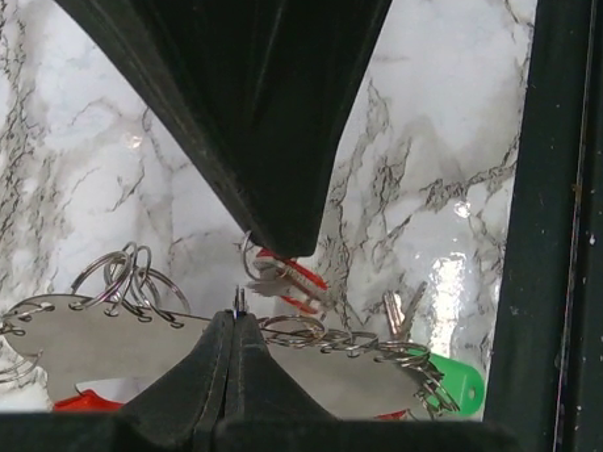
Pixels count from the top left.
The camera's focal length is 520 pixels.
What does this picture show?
A dark gripper is over a white, grey-veined marble-look surface, with a flat metal piece lined with rings, some keys, and red and green tags nearby.
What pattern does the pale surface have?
It has a marble-like pattern of grey veins on white.
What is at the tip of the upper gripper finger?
A metal ring with a key and a red tag is at the tip of the upper finger.
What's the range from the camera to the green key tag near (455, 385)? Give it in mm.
approximately 224 mm
